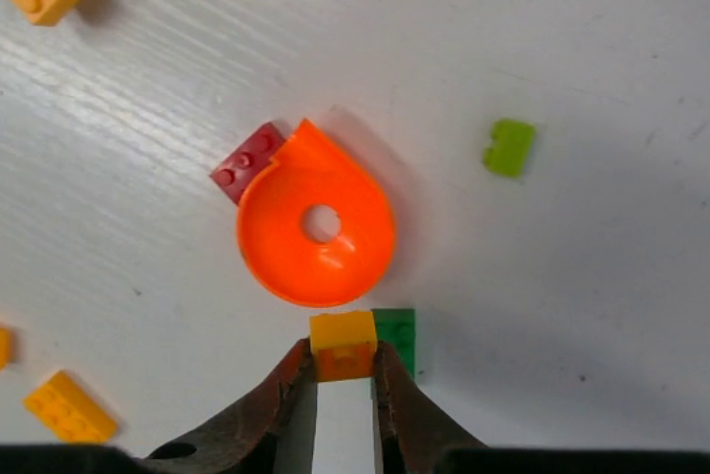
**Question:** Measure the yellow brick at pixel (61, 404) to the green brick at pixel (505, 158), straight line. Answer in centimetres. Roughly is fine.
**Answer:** around 18 cm

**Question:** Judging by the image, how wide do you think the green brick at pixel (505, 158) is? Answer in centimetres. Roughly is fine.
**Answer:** around 1 cm

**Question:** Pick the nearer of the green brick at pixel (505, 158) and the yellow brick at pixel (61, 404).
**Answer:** the green brick

